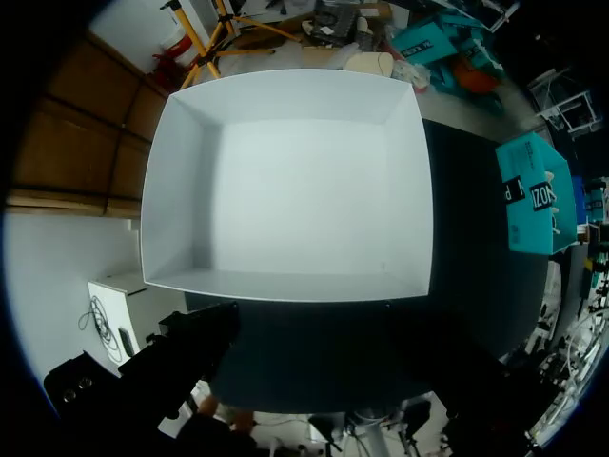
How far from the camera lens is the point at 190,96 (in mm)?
227

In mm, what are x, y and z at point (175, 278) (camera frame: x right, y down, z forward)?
(-202, 65, 247)

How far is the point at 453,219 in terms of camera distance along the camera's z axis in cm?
34.4

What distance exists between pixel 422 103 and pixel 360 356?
1588mm

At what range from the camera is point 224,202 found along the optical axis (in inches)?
13.51

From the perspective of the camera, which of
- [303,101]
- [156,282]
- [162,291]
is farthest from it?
[162,291]

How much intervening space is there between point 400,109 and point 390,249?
0.779ft

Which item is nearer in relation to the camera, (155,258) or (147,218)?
(147,218)

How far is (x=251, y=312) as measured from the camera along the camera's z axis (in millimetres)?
346

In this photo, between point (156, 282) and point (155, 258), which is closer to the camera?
point (156, 282)

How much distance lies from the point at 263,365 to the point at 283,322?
120 mm

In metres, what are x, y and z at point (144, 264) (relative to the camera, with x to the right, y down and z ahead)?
(-0.232, 0.041, 0.207)

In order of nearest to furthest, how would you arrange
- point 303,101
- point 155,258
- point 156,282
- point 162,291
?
point 156,282
point 155,258
point 303,101
point 162,291

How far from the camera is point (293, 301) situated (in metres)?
0.205

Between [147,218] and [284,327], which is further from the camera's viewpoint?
[284,327]

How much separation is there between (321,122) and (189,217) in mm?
308

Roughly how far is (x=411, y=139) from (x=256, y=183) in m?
0.265

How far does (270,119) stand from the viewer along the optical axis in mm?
340

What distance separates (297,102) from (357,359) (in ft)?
1.626

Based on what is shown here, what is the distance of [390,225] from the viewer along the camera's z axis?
329mm

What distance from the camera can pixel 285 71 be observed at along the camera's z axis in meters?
0.207

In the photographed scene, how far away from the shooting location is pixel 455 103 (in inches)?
42.15

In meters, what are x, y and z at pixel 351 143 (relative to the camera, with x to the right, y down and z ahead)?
(0.077, -0.170, 0.341)
